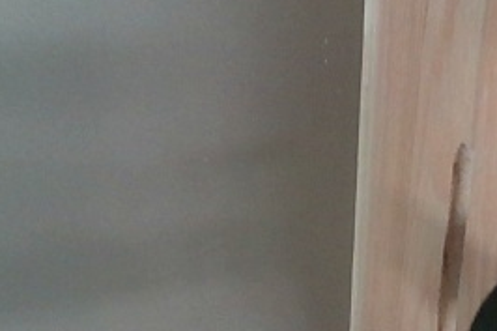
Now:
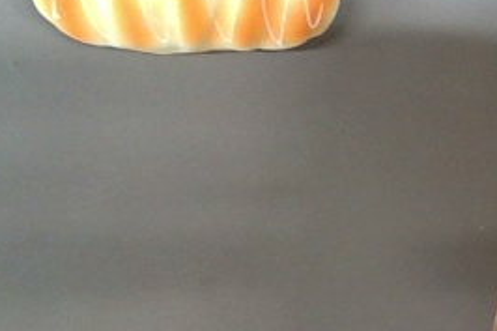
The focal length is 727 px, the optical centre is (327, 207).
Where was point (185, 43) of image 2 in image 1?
out of view
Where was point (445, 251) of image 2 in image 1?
[174, 189]
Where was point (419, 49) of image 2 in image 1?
out of view
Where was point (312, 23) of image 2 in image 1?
out of view
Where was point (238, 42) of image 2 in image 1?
out of view
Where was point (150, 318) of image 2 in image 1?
out of view
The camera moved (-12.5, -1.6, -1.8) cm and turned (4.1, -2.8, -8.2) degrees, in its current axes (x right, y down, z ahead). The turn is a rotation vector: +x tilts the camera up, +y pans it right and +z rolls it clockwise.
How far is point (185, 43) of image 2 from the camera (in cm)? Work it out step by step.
Same point in image 1: out of view, so can't triangulate
Depth ≈ 32.5 cm
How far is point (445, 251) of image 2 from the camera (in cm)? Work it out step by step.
Same point in image 1: (174, 189)
Lens distortion: small
Without the rotation = (174, 189) rotated by (-4.1, 2.8, 8.2) degrees = (211, 222)
Parallax in x = 211 − 445 = -234 px
Pixels from centre = 211 − 327 = -116 px
Depth = (focal length × move right − pixels from centre × move ahead) ÷ parallax = (727 × (-12.5) − (-116) × (-1.8)) ÷ (-234) = (-9087.5 − 208.8) ÷ (-234) = -9296.3 ÷ (-234) = 39.7 cm
